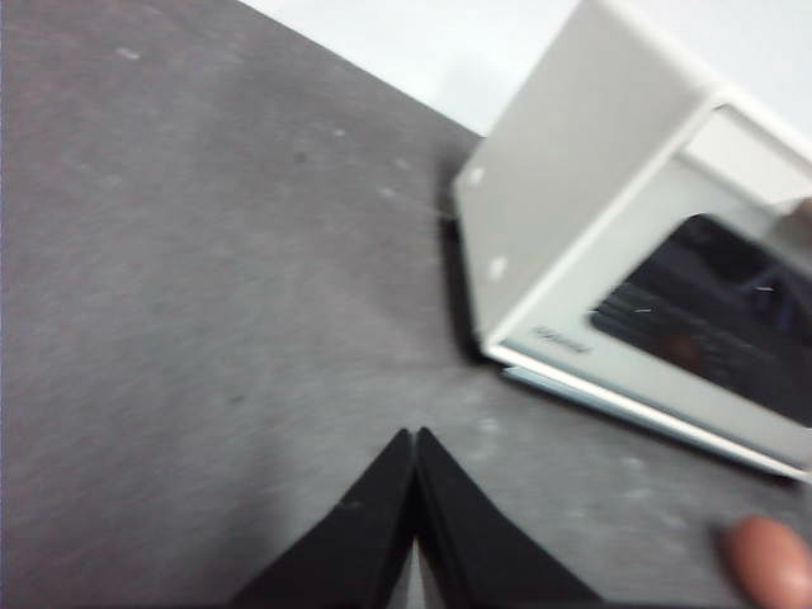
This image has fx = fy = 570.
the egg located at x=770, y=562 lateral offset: right: 21.4cm
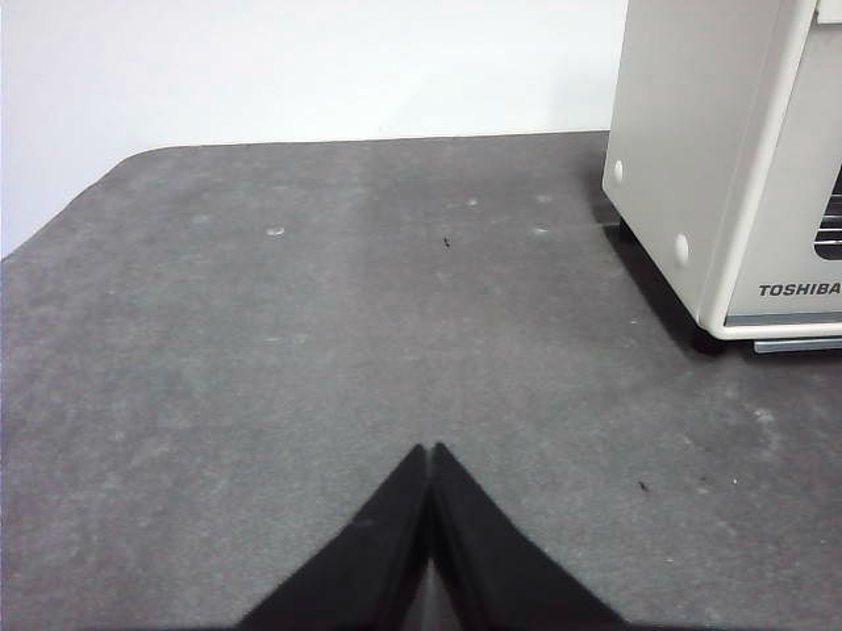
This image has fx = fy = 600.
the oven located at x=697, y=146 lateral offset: right: 13.7cm
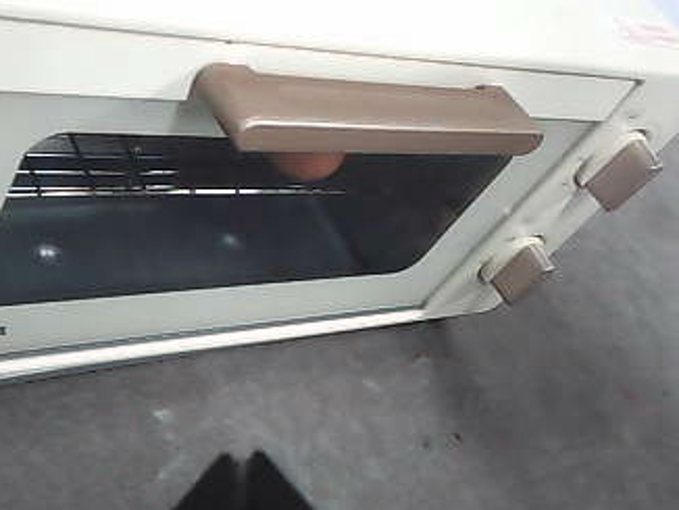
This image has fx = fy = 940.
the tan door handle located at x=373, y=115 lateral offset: right: 3.9cm
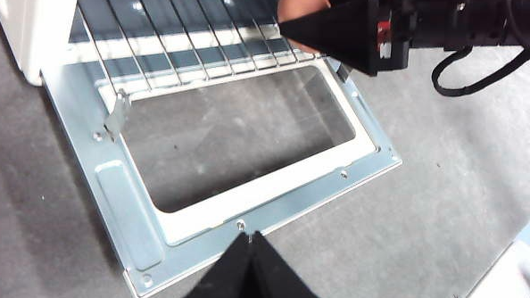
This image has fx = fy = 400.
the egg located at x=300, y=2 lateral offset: right: 4.0cm
